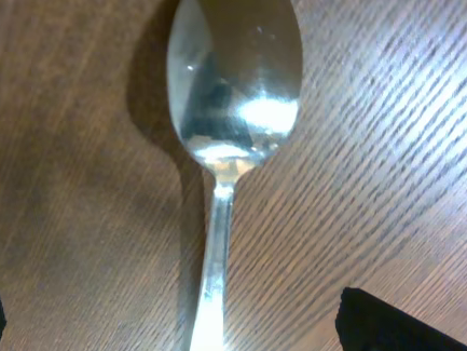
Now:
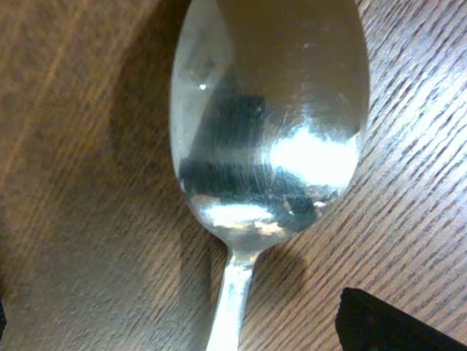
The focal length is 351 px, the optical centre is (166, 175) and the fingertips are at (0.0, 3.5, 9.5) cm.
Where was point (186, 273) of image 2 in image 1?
[185, 211]
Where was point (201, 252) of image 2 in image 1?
[196, 190]
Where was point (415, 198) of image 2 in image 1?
[355, 142]
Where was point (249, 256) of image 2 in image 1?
[230, 179]
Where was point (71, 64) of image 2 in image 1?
[99, 53]
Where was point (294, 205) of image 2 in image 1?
[258, 142]
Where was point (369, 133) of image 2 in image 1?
[313, 94]
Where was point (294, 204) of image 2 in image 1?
[259, 142]
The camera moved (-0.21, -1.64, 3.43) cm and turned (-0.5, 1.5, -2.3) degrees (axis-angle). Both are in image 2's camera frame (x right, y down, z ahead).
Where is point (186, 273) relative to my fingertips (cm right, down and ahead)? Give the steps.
Match in image 1: (185, 211)
Lens distortion: small
Without the rotation = (185, 211) rotated by (0.5, -1.5, 2.3) degrees = (174, 208)
Shift in y = 208 - 273 = -65 px
Pixels from centre = 208 - 175 = 33 px
Depth = (focal length * move down - pixels from centre * move ahead) / shift = (351 * (-1.64) - 33 * 3.43) / (-65) = (-575.64 - 113.19) / (-65) = -688.83 / (-65) = 10.6 cm
Right of the camera = (x - centre x) * depth / focal length = (186 - 166) * 10.6 / 351 = 0.6 cm
Down from the camera = (y - centre y) * depth / focal length = (273 - 175) * 10.6 / 351 = 3.0 cm
From the fingertips = (right, down, depth) - fingertips = (0.6, 3.0, 10.6) - (0.0, 3.5, 9.5) = (0.6, -0.5, 1.1) cm
Between the fingers? maybe
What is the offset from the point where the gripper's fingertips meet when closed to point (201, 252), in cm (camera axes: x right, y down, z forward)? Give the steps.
Match in image 1: (196, 190)
Lens distortion: small
Without the rotation = (196, 190) rotated by (0.5, -1.5, 2.3) degrees = (186, 188)
Shift in y = 188 - 252 = -64 px
Pixels from centre = 188 - 175 = 13 px
Depth = (focal length * move down - pixels from centre * move ahead) / shift = (351 * (-1.64) - 13 * 3.43) / (-64) = (-575.64 - 44.59) / (-64) = -620.23 / (-64) = 9.7 cm
Right of the camera = (x - centre x) * depth / focal length = (201 - 166) * 9.7 / 351 = 1.0 cm
Down from the camera = (y - centre y) * depth / focal length = (252 - 175) * 9.7 / 351 = 2.1 cm
From the fingertips = (right, down, depth) - fingertips = (1.0, 2.1, 9.7) - (0.0, 3.5, 9.5) = (1.0, -1.4, 0.2) cm
Between the fingers? maybe
